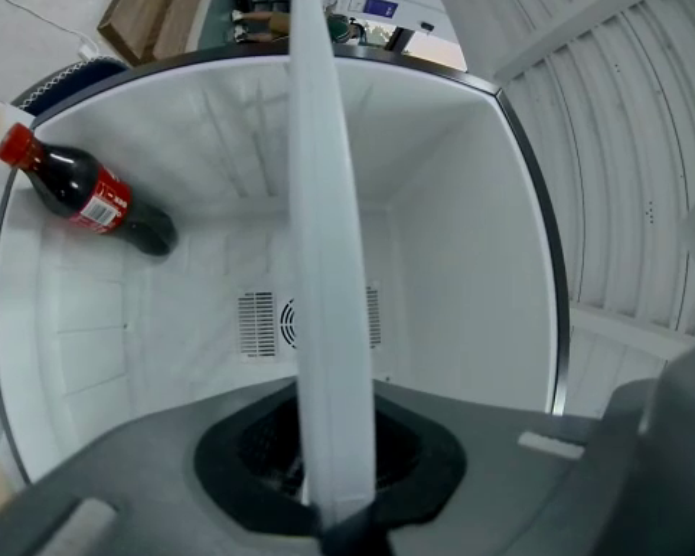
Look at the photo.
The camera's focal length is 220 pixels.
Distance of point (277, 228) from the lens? 11.6 inches.
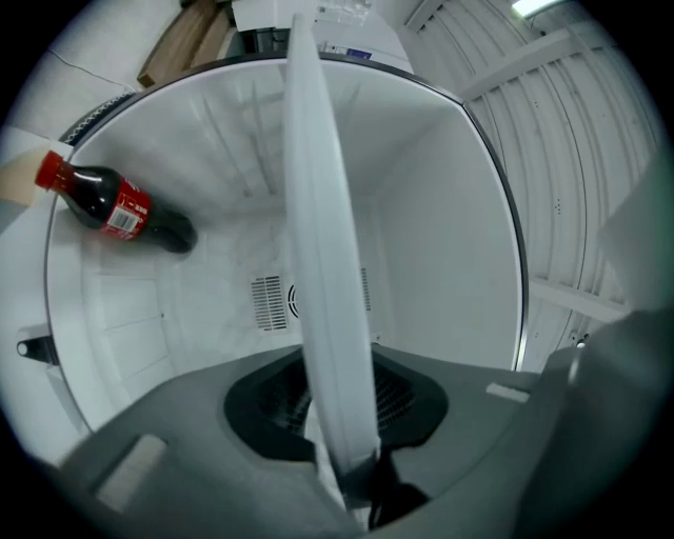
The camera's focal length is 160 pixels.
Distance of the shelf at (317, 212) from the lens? 2.6 inches.
